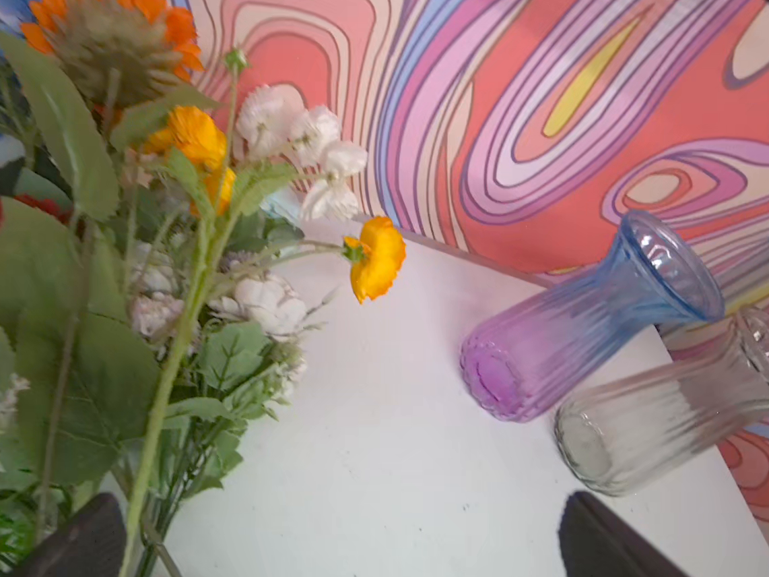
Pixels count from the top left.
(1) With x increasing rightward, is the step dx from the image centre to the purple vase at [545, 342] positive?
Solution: Yes.
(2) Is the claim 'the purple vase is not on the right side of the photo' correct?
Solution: No.
